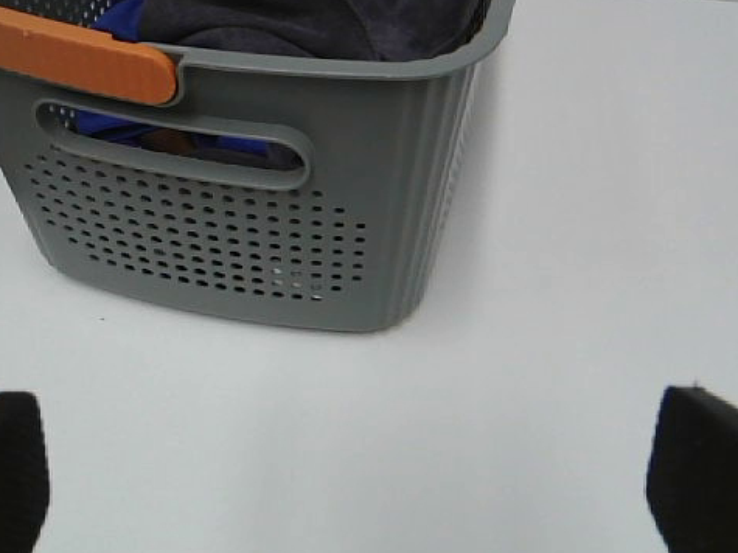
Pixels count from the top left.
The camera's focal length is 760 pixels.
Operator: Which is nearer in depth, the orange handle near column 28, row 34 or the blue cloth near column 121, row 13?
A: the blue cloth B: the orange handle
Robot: B
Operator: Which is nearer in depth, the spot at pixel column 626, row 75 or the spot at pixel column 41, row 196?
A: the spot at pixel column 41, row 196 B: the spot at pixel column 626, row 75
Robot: A
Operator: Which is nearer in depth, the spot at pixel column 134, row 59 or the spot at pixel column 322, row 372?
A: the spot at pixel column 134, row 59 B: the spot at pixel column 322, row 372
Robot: A
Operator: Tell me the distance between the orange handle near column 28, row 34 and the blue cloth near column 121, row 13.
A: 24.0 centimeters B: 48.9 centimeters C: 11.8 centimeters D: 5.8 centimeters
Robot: A
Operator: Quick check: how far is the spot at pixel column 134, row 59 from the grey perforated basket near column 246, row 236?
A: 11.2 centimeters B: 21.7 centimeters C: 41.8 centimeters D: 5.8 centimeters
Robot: A
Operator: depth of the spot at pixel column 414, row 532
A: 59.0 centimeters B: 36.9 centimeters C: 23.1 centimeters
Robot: B
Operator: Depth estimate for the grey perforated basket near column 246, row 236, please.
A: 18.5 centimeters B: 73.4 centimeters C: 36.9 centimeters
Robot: C
